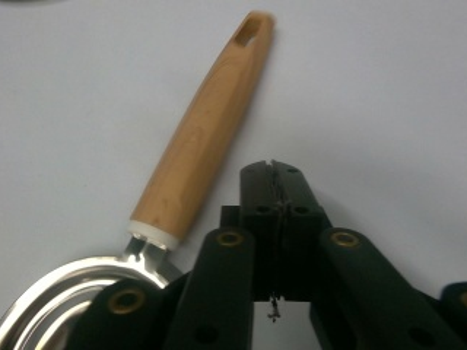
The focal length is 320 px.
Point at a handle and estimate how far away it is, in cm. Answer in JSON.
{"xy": [183, 175], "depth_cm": 11.7}
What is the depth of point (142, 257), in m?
0.115
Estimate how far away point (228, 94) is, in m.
0.133
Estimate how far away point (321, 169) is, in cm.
13.4
